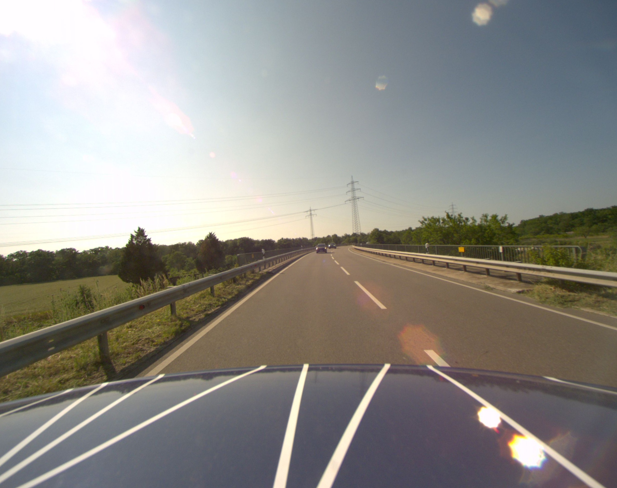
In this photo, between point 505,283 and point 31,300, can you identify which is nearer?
point 505,283

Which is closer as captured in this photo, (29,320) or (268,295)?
(268,295)

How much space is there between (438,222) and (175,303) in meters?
29.2

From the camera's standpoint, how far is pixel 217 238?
211ft

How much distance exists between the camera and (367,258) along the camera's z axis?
76.0 ft

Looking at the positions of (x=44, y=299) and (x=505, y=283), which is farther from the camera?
(x=44, y=299)

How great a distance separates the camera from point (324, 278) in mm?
11190

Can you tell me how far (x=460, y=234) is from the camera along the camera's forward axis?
26021 millimetres

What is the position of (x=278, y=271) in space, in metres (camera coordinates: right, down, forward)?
(-1.73, 1.61, 13.90)

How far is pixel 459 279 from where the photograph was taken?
30.4 feet

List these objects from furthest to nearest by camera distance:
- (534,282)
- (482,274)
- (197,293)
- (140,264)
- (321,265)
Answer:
1. (140,264)
2. (321,265)
3. (482,274)
4. (534,282)
5. (197,293)

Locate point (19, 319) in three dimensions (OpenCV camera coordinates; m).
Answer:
(-43.14, 11.28, 35.43)

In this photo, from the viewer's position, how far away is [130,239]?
172ft

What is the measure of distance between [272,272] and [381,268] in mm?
6442

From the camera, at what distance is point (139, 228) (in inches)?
2061

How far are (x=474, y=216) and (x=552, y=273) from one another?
87.3 ft

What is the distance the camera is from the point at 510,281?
8.05m

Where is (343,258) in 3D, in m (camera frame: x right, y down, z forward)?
(3.64, 1.49, 25.09)

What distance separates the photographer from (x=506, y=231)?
25.6m

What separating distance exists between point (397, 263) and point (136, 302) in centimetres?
1467

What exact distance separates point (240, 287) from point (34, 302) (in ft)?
222

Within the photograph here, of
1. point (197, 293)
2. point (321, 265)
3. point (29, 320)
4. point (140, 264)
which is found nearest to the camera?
point (197, 293)

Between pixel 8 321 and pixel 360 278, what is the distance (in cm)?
5284
